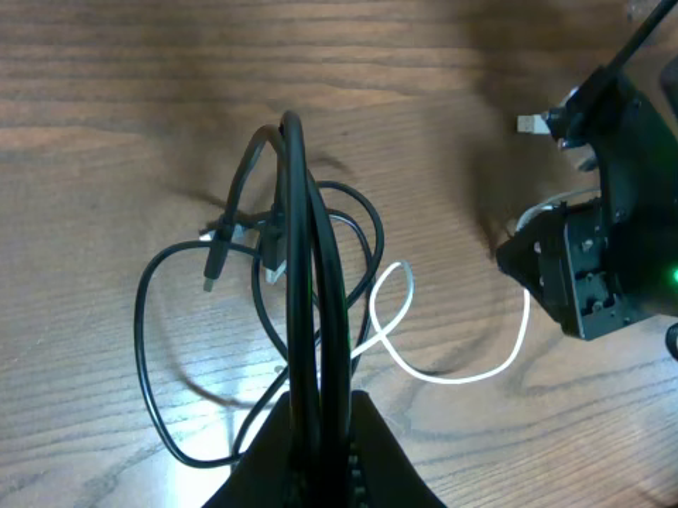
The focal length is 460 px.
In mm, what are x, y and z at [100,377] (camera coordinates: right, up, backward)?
(-143, -74, -271)

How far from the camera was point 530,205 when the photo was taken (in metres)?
0.355

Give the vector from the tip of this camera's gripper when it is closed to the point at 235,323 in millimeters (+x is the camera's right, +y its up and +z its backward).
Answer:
(-63, -11, -198)

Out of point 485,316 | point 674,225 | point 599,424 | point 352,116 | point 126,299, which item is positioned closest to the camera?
point 674,225

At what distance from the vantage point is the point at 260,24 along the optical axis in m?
0.296

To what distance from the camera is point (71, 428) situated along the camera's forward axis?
0.266 meters

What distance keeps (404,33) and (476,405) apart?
0.276 m

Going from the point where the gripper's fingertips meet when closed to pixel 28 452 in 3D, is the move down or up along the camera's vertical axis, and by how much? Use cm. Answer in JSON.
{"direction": "down", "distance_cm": 8.2}

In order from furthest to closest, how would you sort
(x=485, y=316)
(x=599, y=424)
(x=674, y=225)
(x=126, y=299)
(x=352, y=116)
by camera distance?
(x=599, y=424)
(x=485, y=316)
(x=352, y=116)
(x=126, y=299)
(x=674, y=225)

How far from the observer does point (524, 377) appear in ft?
1.164

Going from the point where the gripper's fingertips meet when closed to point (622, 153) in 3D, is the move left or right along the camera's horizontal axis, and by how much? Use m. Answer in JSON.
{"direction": "right", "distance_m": 0.146}

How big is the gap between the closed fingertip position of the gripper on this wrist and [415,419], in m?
0.257

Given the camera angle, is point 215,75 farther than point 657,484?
No

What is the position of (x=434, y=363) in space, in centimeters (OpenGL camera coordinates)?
(6.8, -7.9, -33.4)

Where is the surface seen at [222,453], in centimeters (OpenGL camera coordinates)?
(-7.5, -12.8, -29.2)

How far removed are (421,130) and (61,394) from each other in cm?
28.8

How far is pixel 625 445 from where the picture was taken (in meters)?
0.383

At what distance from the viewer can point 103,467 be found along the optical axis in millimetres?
272

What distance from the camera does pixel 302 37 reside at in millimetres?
304

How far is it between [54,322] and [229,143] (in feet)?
0.494

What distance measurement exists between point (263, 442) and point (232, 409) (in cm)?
24.0

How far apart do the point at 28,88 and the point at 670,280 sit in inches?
13.76

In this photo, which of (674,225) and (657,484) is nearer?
(674,225)

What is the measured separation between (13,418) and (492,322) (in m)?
0.319

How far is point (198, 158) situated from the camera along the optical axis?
11.27 inches

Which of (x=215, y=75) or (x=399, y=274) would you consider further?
(x=399, y=274)

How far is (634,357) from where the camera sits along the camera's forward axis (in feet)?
1.264
